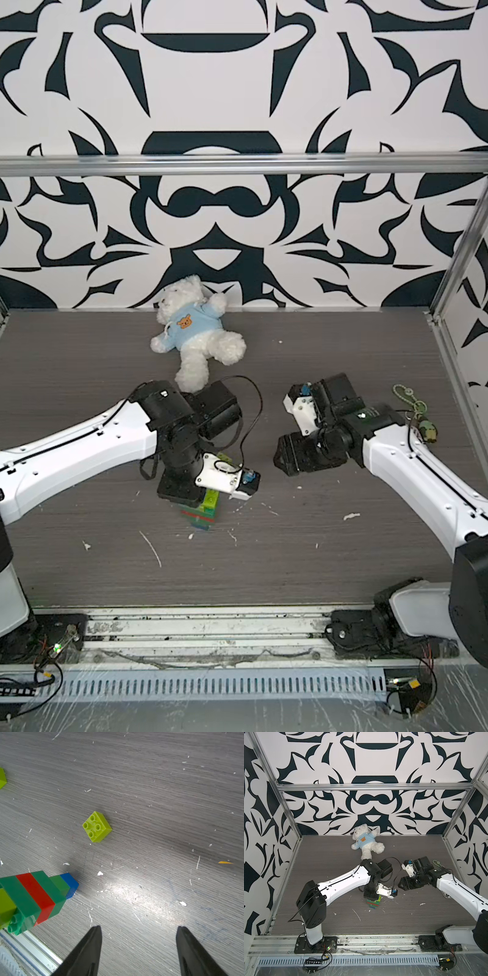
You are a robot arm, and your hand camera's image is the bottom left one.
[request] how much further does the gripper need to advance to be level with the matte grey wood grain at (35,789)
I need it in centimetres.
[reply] 24.3 centimetres
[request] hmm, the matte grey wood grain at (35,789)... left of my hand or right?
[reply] left
